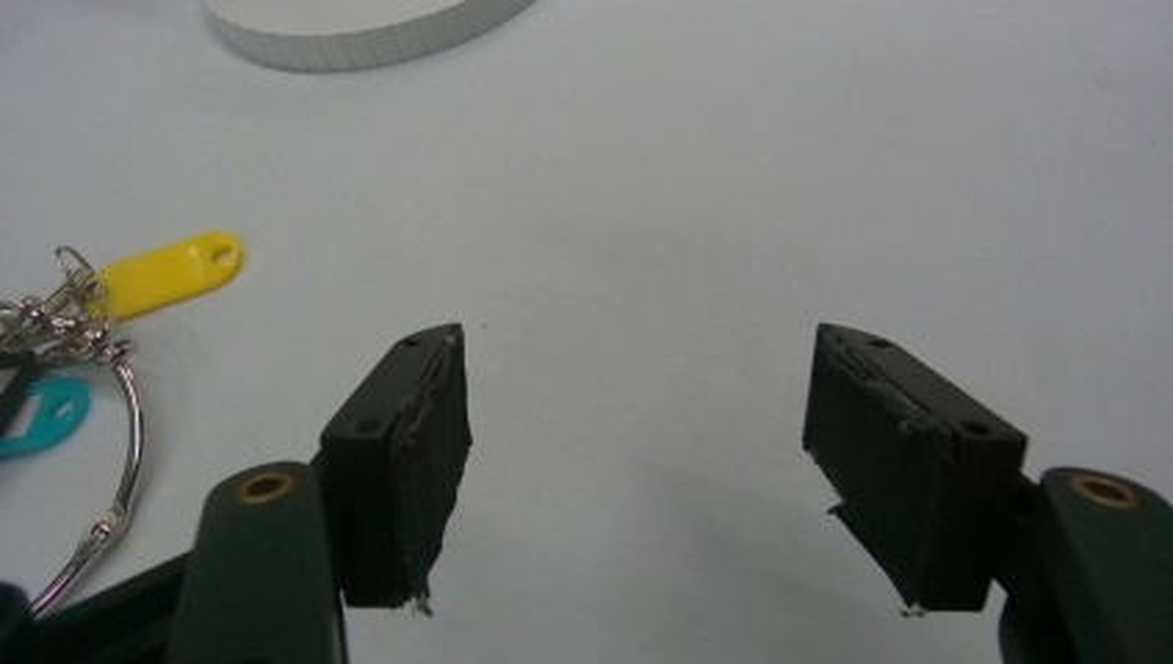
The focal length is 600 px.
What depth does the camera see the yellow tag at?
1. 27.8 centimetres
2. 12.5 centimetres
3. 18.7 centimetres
3
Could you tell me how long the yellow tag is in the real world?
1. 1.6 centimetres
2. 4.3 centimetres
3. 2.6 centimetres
2
